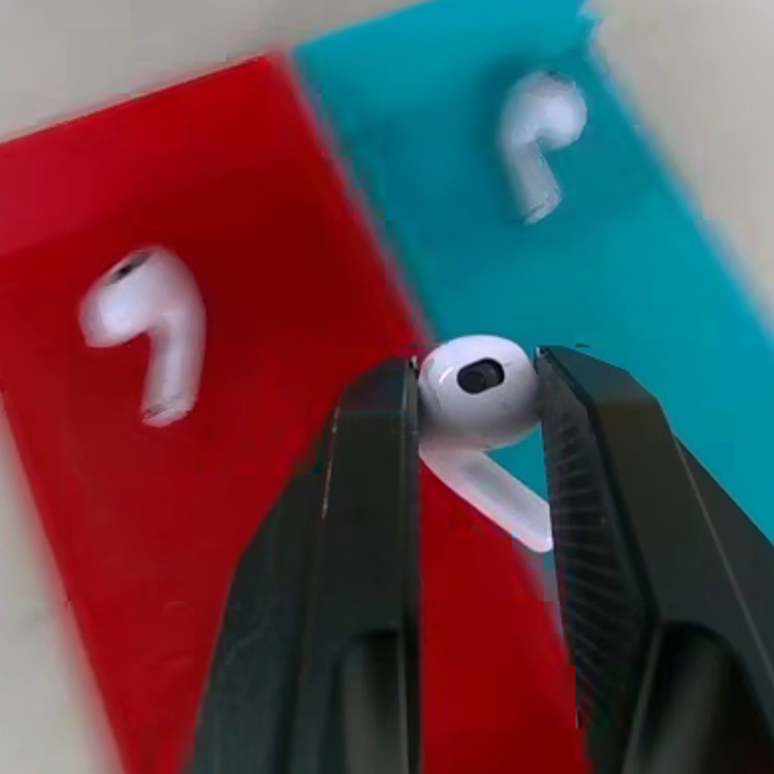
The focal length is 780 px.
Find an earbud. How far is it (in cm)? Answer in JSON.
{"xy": [145, 294], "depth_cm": 17.8}
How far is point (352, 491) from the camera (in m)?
0.068
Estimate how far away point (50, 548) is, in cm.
16.3
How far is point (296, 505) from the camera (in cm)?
6.9
